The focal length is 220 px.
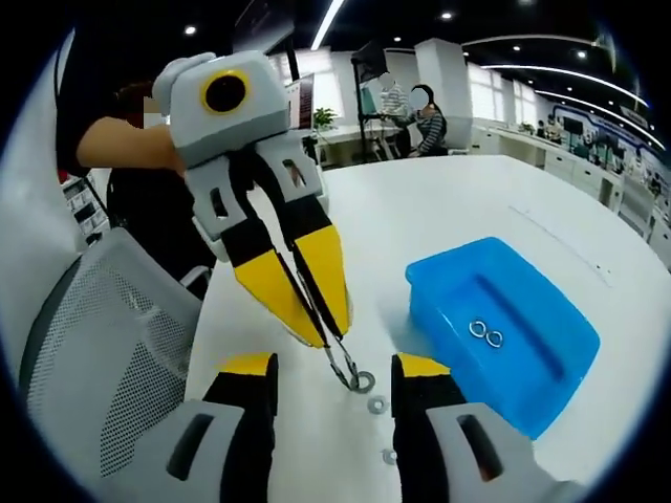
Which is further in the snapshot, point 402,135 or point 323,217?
point 402,135

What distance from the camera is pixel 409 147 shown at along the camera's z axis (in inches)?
86.62

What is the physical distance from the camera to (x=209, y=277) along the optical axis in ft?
1.901

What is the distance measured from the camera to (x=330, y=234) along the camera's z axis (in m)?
0.103

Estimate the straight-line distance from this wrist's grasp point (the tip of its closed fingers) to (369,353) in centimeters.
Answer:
5.9

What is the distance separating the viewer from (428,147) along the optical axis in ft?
5.828

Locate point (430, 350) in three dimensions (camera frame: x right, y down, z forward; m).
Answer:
(0.080, 0.081, 0.165)

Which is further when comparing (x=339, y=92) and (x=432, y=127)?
(x=339, y=92)

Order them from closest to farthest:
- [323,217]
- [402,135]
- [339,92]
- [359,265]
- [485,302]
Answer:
[323,217] → [485,302] → [359,265] → [402,135] → [339,92]

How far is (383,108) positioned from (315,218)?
6.495 feet

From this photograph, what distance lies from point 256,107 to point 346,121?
4444 mm

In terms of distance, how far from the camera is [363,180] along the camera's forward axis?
21.64 inches

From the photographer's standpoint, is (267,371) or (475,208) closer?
(267,371)

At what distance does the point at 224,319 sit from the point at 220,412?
196 mm

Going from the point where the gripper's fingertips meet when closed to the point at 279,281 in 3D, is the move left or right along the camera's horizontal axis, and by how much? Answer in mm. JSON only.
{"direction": "left", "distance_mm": 28}

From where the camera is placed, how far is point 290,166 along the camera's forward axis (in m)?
0.123

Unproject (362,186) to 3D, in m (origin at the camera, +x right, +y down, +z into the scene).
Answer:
(0.062, -0.170, 0.517)

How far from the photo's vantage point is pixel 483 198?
390 millimetres

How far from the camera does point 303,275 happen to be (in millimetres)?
101

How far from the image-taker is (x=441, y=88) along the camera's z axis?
9.045ft

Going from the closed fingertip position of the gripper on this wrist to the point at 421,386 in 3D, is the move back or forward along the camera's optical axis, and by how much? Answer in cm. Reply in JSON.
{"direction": "back", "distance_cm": 5.3}

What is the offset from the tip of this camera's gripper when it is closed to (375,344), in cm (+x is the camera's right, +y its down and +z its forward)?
(3.0, 1.5, 5.6)

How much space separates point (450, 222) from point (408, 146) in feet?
7.430

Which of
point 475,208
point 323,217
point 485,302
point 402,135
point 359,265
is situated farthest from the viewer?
point 402,135

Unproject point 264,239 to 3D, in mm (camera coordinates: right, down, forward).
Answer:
(-33, -8, 98)

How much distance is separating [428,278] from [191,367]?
0.824 feet

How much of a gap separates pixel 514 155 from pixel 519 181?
2735 mm
